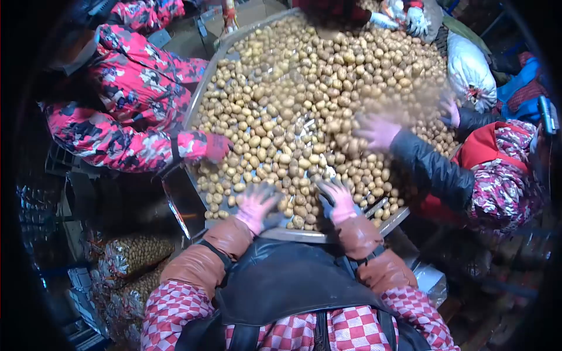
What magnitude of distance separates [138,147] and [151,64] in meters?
0.28

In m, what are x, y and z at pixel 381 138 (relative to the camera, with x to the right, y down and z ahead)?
(0.279, -0.118, 0.513)

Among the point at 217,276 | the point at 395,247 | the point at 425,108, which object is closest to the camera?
the point at 217,276

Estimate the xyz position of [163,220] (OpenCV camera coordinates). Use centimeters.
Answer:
(-121.1, 42.1, 133.3)

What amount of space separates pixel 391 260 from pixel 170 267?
503 mm

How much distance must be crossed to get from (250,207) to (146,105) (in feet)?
1.53

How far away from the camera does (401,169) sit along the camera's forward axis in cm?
55.7

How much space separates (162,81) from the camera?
42.0 cm

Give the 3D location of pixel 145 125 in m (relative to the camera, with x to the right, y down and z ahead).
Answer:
(-0.512, -0.173, 0.449)

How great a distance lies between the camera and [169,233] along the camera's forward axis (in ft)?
4.51

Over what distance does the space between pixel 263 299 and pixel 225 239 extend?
258 mm

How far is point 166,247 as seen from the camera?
116.5cm

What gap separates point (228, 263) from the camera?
401 mm

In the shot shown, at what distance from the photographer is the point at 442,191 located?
0.38 metres

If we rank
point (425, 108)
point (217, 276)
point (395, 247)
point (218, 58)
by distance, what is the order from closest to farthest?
point (217, 276)
point (425, 108)
point (218, 58)
point (395, 247)

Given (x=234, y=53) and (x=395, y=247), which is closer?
(x=234, y=53)

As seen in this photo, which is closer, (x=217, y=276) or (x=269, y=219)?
(x=217, y=276)

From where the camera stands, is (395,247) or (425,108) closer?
(425,108)

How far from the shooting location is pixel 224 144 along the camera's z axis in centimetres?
52.2

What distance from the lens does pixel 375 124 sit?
523 mm

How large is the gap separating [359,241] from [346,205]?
0.10 meters

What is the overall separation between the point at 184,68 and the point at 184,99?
0.14 metres

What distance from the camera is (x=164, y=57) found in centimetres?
42.0
